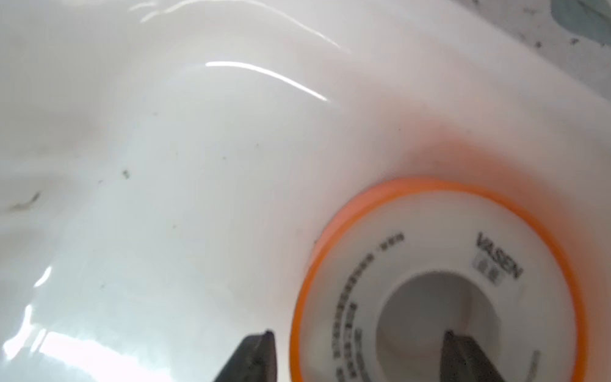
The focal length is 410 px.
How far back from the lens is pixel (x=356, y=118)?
Along the camera's viewing axis, pixel (x=356, y=118) is 12.0 centimeters out.
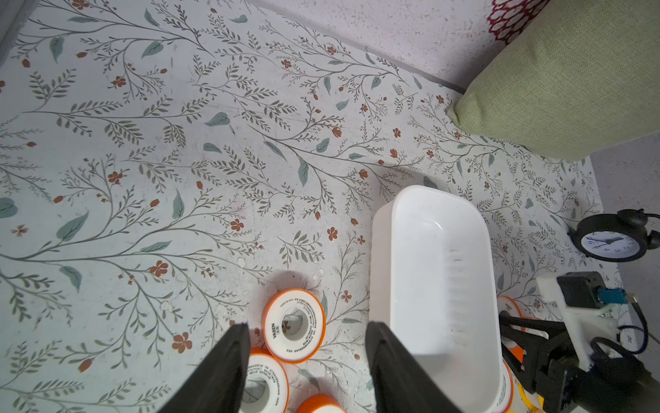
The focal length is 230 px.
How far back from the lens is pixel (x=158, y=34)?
Along the camera's viewing axis, pixel (x=158, y=34) is 29.9 centimeters out.
